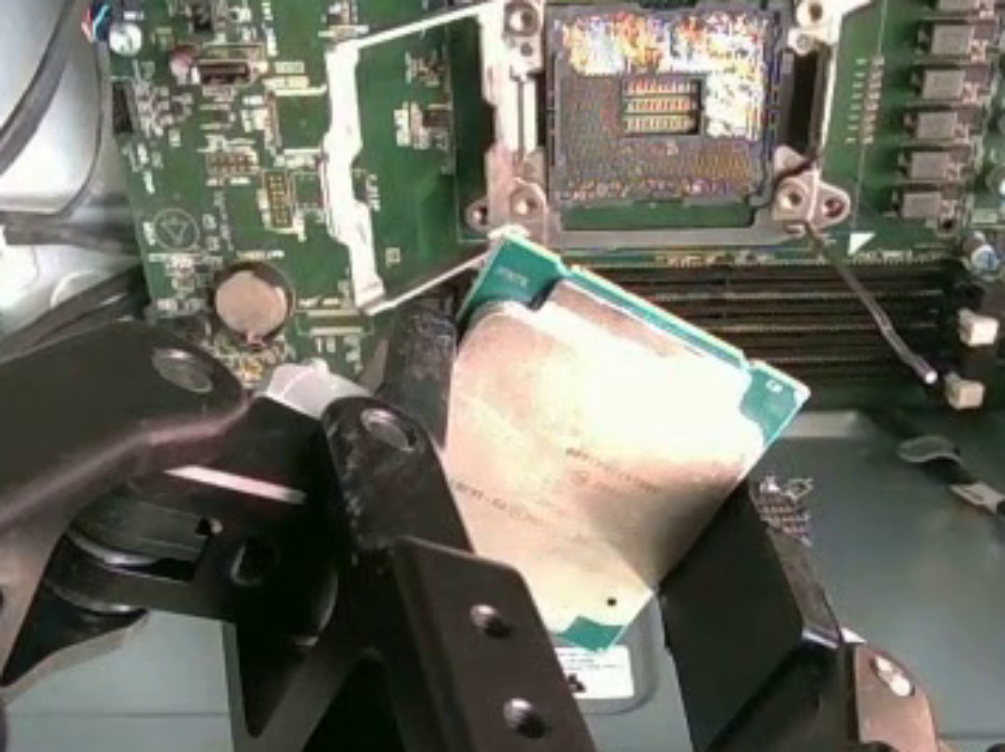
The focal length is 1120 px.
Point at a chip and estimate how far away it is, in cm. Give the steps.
Pixel: (662, 94)
Endpoints: (551, 106), (776, 101)
Size in pixels = √((776 - 551)² + (106 - 101)²) = 225 px
Physical size ≈ 5.7 cm
Depth = focal length × physical size / size in pixels = 1120 × 5.7 / 225 = 28.4 cm
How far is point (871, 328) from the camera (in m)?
0.319
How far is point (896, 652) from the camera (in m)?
0.259
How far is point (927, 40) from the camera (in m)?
0.272
